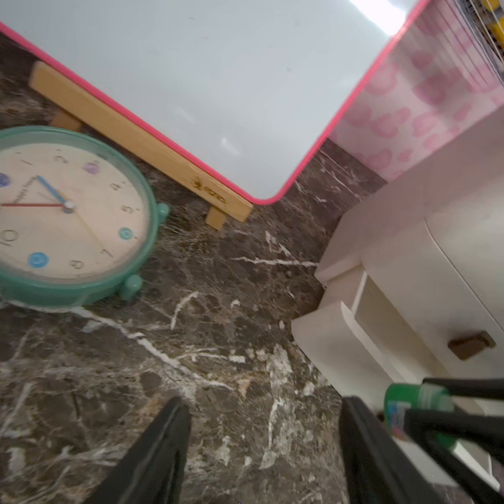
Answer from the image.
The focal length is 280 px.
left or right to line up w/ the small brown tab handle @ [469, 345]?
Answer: Right.
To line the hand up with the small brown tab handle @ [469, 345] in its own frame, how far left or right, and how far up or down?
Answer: Right 21.2 cm and down 12.6 cm.
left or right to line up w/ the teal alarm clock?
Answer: Left.
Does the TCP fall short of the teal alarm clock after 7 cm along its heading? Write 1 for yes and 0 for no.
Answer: 1
